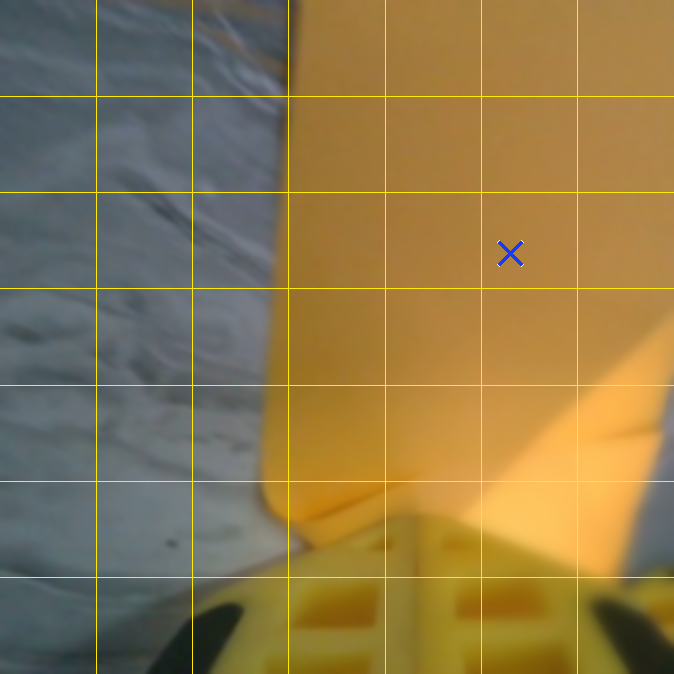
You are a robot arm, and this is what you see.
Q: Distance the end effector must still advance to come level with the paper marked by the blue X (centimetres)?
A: 2 cm
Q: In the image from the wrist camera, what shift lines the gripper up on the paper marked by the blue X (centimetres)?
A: 2 cm right / 4 cm up
